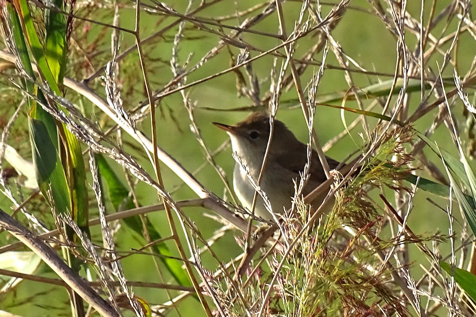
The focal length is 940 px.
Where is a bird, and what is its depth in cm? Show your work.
Pixel: (275, 163)
Endpoints: (238, 123), (318, 205)
Span in the image = √((318 − 238)² + (205 − 123)²) = 115 px
True span ≈ 7.4 cm
Depth = focal length × true span / span in the image = 940 × 7.4 / 115 = 60.5 cm
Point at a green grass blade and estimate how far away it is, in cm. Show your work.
Pixel: (136, 222)
Endpoints: (95, 156), (186, 285)
Span in the image = √((186 − 95)² + (285 − 156)²) = 158 px
True span ≈ 7.9 cm
Depth = focal length × true span / span in the image = 940 × 7.9 / 158 = 47.0 cm
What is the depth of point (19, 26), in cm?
40.0
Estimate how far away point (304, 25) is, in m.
0.388
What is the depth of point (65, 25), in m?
0.401
